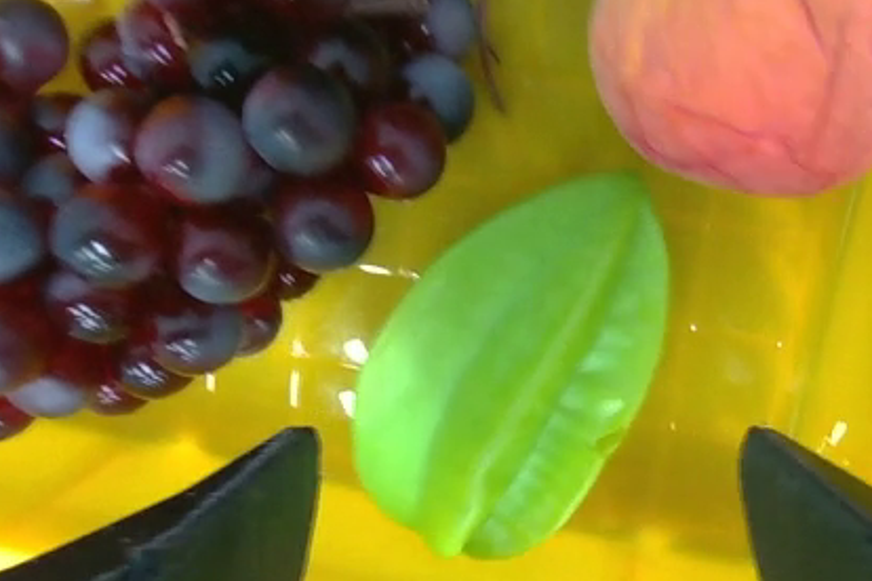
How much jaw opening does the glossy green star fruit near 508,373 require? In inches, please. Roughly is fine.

2in

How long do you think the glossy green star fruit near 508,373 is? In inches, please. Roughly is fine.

4in

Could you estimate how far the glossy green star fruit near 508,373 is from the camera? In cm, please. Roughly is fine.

17cm

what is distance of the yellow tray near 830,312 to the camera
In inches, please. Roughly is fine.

8in

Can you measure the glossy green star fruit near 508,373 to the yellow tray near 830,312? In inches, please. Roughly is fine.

3in

